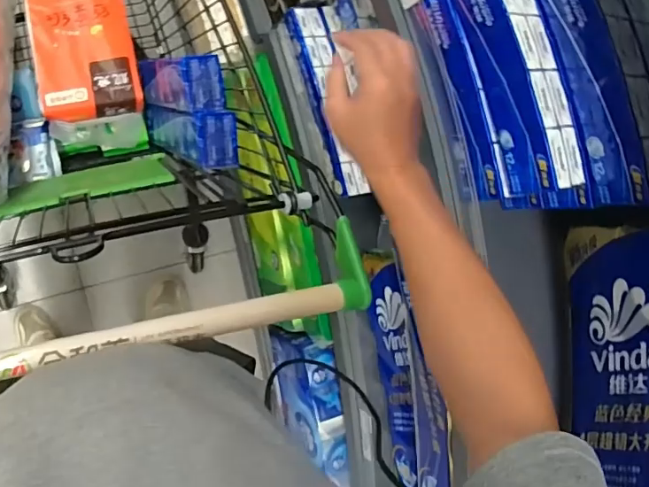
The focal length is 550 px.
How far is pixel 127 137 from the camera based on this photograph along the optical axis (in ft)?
2.957

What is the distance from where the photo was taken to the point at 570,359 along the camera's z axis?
0.694 metres

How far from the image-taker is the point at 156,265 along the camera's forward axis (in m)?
1.386

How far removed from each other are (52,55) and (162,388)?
0.680 m

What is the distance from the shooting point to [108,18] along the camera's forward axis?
0.809 meters

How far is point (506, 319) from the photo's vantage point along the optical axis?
15.80 inches

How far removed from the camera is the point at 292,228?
3.742 ft

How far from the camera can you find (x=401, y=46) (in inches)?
18.44

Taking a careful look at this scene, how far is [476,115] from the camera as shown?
21.90 inches

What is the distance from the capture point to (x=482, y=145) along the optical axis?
560mm

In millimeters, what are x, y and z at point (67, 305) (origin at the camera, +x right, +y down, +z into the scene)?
(-666, 153, 1312)

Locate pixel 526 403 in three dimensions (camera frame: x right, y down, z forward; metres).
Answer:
(0.159, 0.107, 0.383)

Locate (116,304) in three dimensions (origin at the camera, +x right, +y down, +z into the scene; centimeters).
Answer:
(-53.9, 15.6, 134.2)
